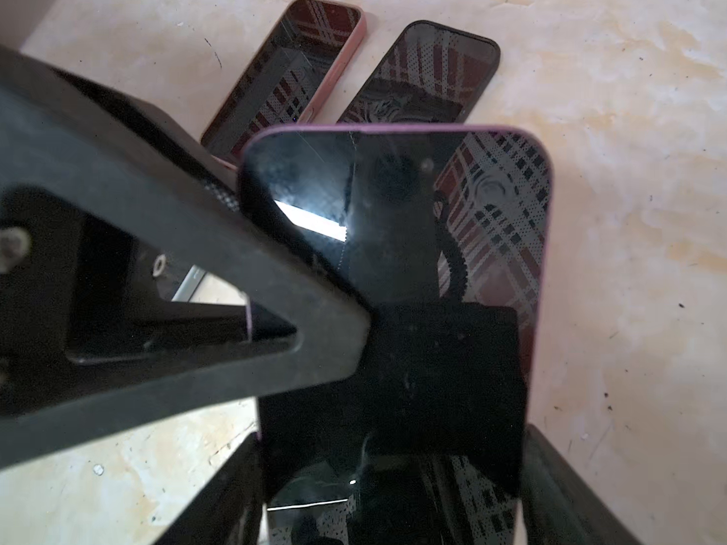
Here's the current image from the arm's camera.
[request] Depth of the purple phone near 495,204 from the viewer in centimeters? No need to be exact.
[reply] 7 cm
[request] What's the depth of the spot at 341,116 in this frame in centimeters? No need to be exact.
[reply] 23 cm
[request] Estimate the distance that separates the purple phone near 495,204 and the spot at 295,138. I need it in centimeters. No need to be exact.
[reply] 5 cm
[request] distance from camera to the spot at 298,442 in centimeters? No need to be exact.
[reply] 8 cm
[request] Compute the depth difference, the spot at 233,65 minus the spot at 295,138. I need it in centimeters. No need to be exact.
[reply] 21 cm
